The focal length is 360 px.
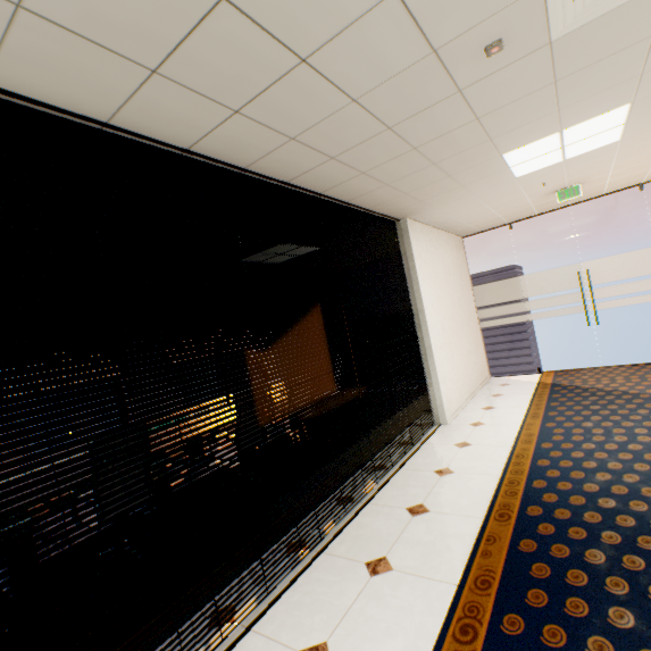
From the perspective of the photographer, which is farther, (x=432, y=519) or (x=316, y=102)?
(x=432, y=519)

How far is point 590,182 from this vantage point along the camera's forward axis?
5300 millimetres

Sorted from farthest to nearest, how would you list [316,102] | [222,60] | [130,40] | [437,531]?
[437,531]
[316,102]
[222,60]
[130,40]

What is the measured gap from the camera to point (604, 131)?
11.5 ft

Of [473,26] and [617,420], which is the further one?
[617,420]

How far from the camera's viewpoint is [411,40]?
6.02 feet

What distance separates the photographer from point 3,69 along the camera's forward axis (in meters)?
1.53

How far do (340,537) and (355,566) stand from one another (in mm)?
389

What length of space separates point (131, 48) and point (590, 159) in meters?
4.82

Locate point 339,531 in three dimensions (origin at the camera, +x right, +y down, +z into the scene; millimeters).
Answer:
(114, 1722, 3014)

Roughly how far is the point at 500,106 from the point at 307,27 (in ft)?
5.58

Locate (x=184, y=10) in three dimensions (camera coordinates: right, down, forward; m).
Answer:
(-0.55, -1.23, 1.44)

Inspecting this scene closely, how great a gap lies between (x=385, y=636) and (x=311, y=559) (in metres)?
0.90

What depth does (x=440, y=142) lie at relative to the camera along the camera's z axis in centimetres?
303

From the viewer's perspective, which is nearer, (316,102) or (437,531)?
(316,102)

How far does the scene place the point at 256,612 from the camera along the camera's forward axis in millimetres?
2279

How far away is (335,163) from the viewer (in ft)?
9.90

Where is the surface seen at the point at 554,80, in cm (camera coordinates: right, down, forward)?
(153, -163, 245)

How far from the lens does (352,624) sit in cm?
204

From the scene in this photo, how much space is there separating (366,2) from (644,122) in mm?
3480

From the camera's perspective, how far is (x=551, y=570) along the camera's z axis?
213 cm

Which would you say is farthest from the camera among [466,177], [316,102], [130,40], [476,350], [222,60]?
[476,350]

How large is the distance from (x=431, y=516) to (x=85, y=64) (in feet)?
11.7
